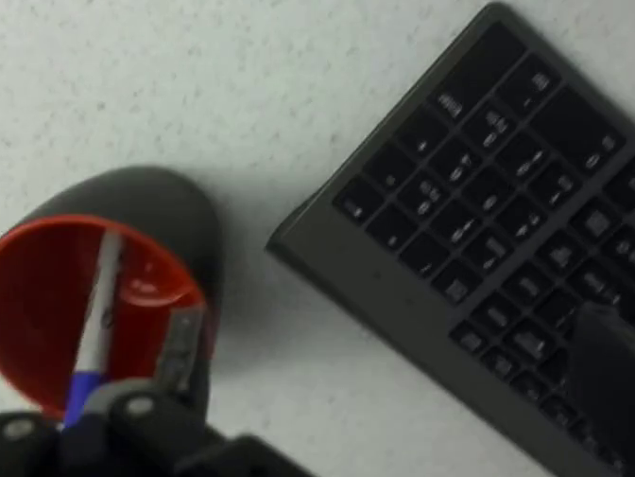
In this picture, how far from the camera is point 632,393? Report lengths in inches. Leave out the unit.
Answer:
5.6
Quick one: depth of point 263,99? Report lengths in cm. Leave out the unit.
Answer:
29.1
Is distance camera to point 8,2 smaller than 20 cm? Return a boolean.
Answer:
false
